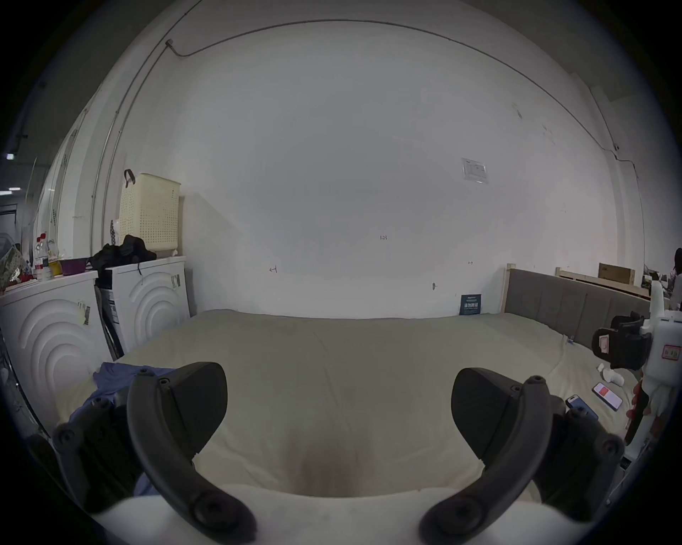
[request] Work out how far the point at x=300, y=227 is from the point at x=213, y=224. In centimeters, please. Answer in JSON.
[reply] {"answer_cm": 59.7}
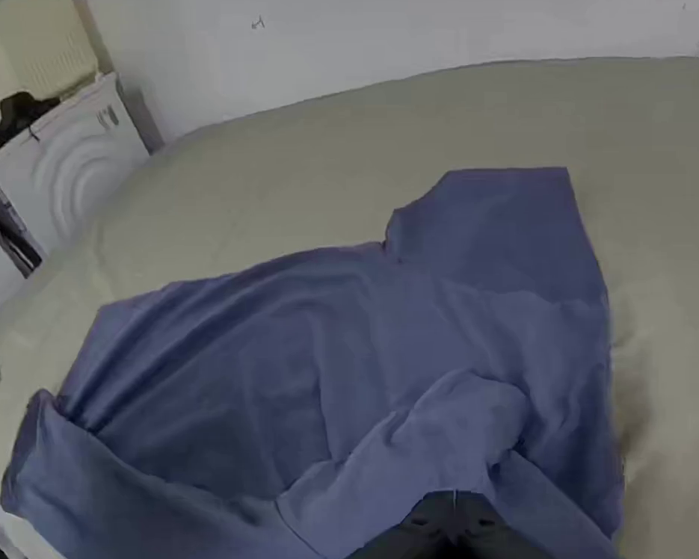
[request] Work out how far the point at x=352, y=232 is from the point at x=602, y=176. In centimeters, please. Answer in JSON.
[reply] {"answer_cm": 28.5}
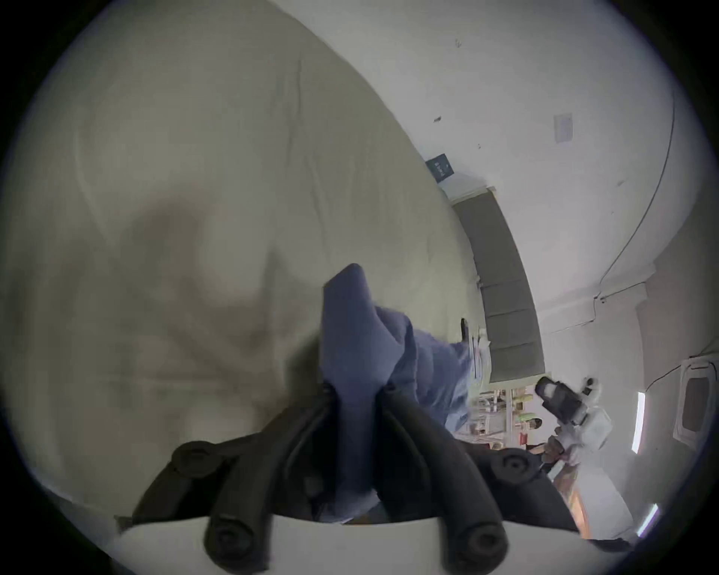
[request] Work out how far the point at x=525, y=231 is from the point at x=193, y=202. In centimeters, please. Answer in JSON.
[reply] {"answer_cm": 232.0}
